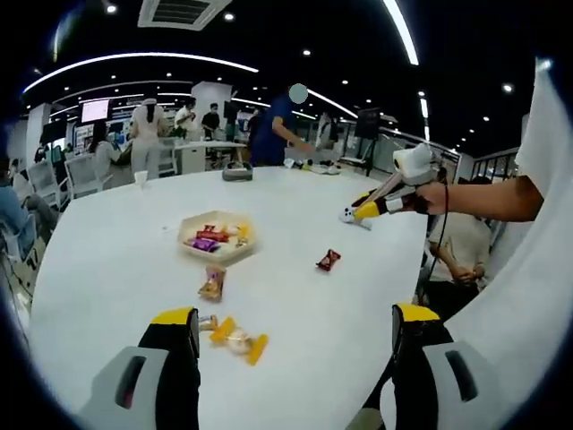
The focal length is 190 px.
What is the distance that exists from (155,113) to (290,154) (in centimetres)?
160.4

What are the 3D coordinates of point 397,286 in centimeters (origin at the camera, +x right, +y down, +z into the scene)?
(25.7, 16.0, 38.9)

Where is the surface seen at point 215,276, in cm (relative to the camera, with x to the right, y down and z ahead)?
(-13.9, 10.2, 31.5)

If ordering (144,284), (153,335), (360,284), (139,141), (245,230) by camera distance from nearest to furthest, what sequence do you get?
(153,335) → (144,284) → (360,284) → (245,230) → (139,141)

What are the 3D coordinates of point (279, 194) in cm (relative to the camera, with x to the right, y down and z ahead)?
(-5.4, -11.3, 84.3)

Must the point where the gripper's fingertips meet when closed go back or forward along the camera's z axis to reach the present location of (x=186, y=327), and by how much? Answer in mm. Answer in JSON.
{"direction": "back", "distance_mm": 51}

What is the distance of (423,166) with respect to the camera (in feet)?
0.920

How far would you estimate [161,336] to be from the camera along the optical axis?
59 mm

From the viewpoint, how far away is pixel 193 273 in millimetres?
334

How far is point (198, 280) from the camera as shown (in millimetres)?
321

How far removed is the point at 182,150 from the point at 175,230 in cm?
241.6

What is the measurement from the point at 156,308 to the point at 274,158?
1.538 metres

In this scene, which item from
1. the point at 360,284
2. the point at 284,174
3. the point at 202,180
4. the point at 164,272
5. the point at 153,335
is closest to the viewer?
the point at 153,335

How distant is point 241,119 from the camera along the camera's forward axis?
4978mm

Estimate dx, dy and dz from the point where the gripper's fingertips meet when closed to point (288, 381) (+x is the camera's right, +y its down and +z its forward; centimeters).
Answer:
(-0.1, 16.3, 6.0)

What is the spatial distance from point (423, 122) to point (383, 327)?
6225 millimetres

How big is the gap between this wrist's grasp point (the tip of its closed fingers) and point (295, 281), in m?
0.259

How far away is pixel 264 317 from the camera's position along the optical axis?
28.1 centimetres

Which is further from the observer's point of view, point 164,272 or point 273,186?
point 273,186

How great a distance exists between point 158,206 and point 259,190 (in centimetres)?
45.1

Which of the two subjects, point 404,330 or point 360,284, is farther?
point 360,284

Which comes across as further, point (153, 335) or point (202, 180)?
point (202, 180)

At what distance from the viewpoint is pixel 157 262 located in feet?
1.091

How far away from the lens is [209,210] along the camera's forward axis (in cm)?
60.0

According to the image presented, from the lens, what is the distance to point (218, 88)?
435.5 cm

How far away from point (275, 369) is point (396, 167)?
0.407 m

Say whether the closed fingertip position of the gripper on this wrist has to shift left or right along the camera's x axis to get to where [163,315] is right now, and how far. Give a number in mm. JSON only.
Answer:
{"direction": "left", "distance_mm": 67}
